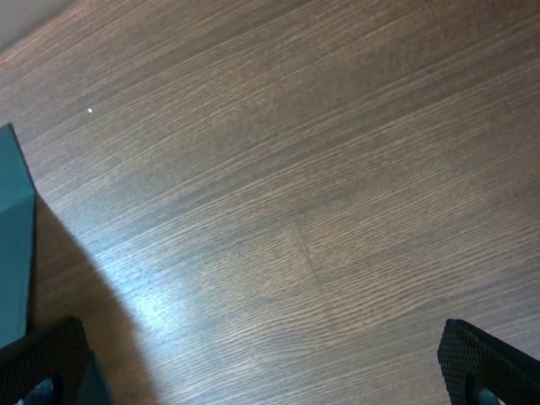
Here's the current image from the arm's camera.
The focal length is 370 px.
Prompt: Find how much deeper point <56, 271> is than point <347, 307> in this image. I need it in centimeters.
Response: 5.3 cm

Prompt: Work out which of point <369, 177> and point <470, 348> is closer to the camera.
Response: Point <470, 348>

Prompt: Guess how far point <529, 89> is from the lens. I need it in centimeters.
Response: 27.3 cm

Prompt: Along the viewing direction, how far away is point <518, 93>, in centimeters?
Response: 27.5 cm

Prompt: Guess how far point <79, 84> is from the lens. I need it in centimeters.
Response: 34.8 cm

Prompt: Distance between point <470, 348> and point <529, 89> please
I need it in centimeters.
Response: 26.9 cm

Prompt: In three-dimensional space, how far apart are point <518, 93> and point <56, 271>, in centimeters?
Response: 42.6 cm

